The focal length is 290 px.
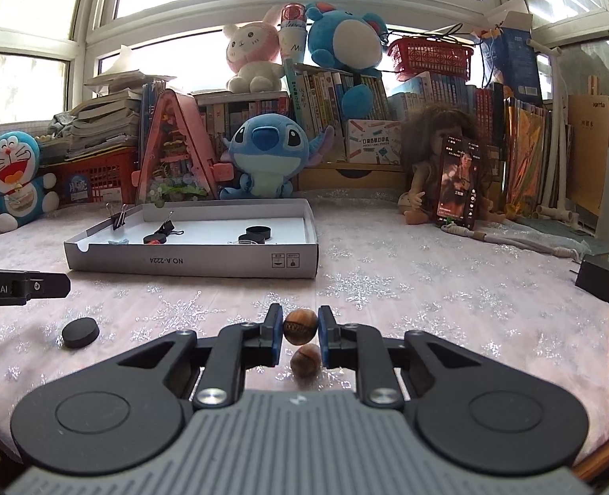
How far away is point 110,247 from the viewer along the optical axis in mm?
266

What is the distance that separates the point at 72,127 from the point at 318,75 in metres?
0.628

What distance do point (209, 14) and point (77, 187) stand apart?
0.625 m

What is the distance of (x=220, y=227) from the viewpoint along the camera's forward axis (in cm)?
44.6

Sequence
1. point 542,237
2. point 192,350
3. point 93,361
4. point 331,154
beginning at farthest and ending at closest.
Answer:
point 331,154 → point 542,237 → point 93,361 → point 192,350

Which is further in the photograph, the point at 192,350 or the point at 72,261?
the point at 72,261

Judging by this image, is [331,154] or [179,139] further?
[331,154]

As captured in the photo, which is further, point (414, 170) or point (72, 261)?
point (414, 170)

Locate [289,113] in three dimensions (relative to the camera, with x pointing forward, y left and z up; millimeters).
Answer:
(591, 31, 289)

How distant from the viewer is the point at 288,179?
0.541 meters

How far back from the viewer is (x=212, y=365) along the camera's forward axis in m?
0.069

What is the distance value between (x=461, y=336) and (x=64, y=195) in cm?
88.7

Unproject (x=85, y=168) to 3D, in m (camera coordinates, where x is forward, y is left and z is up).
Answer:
(0.571, 0.550, 0.195)

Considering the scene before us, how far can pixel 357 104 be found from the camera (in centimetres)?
58.0

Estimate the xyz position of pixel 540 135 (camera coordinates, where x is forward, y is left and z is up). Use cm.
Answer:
(51.3, -58.1, 26.8)

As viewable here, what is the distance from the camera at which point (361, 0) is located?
607mm

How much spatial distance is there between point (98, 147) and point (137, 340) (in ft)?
1.918

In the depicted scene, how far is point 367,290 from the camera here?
26.8 centimetres

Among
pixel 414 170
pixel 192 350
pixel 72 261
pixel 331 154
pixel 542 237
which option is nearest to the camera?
pixel 192 350

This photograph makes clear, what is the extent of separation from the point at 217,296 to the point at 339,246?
18.0 cm

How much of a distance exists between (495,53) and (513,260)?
58.8cm

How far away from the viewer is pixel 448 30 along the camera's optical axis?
1.843ft

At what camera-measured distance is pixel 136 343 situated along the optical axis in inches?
7.05
